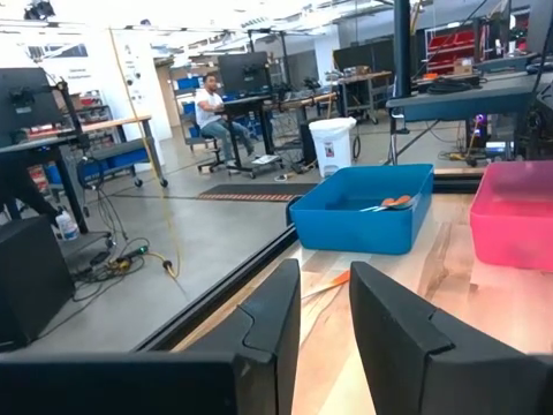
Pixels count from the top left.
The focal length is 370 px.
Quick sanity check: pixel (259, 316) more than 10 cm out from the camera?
no

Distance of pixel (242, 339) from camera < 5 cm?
no

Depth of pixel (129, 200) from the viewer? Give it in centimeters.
approx. 479.5 cm

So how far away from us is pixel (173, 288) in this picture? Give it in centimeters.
approx. 242.1 cm

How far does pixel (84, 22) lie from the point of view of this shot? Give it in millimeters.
approx. 5048 mm

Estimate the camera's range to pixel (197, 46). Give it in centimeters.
approx. 559.7 cm

